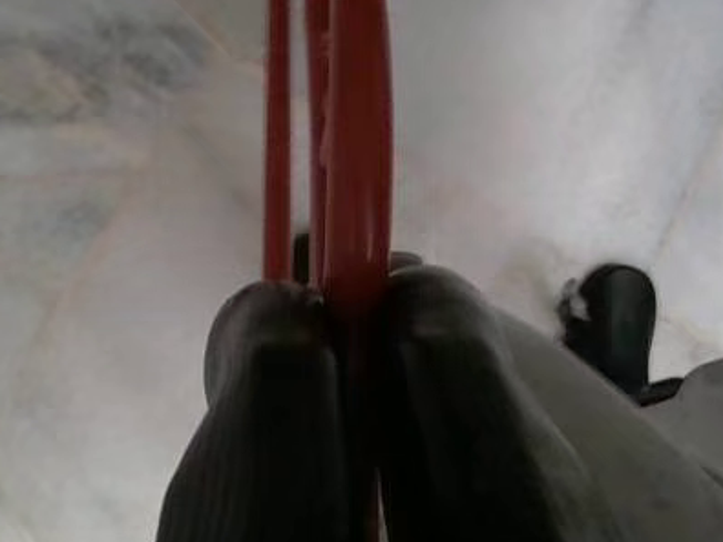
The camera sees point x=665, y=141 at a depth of 62.4 cm.
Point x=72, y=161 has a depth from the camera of 58.1 cm.
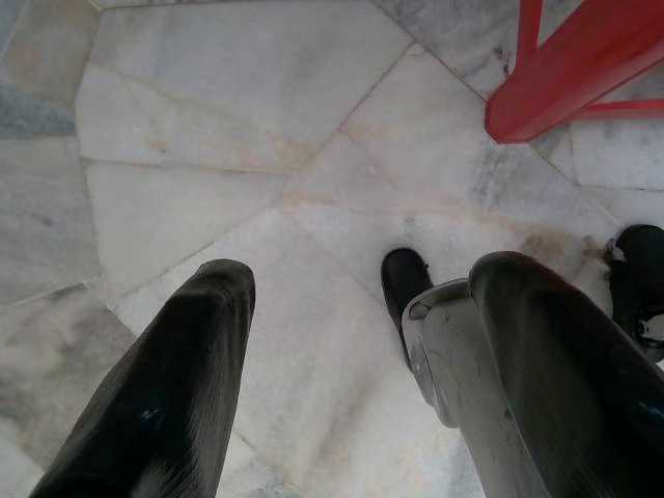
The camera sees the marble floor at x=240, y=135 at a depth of 63.8 cm.
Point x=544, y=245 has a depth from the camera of 61.5 cm.
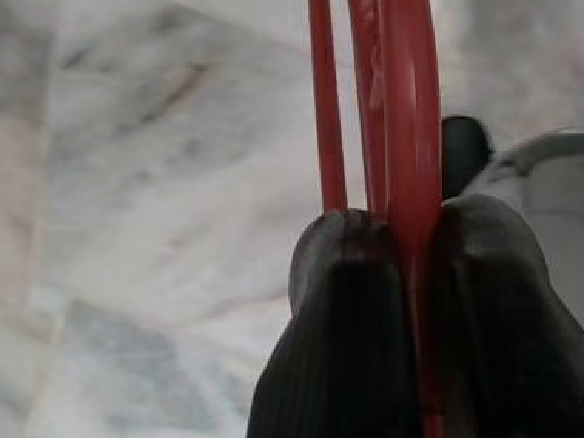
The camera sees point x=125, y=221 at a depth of 65.3 cm.
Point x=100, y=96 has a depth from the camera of 63.9 cm.
